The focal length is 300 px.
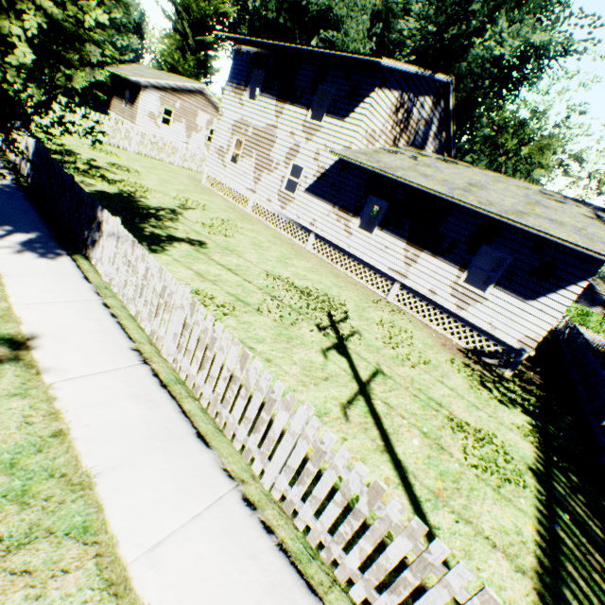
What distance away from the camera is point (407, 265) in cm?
1244

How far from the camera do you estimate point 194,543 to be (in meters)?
2.77

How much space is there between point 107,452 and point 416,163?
14.9 meters

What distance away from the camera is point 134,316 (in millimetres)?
5422

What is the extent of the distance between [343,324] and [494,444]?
4455 millimetres

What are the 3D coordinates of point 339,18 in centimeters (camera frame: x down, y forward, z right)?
(-2230, 2375, 293)

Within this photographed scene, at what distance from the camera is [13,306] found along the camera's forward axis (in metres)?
4.37

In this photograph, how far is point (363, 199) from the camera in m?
13.4

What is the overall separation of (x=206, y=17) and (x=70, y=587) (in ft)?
138

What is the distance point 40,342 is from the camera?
401 cm

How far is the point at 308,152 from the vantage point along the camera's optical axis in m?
15.0

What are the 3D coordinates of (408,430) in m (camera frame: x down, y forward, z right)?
(2.40, 5.66, 1.99)

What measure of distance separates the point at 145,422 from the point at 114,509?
39.2 inches

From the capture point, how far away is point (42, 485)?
2.69m

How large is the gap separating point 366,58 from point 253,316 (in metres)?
11.3

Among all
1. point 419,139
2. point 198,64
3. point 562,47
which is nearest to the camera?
point 419,139

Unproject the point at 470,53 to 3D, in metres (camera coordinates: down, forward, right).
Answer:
(-17.72, 21.52, 11.93)

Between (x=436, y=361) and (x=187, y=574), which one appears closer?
(x=187, y=574)

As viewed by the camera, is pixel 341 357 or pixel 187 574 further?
pixel 341 357

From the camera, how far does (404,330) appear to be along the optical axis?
34.7ft

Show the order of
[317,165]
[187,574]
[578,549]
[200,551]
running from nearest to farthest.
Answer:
[187,574] → [200,551] → [578,549] → [317,165]

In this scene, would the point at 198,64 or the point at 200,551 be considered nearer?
the point at 200,551

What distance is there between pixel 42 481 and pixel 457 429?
6670mm
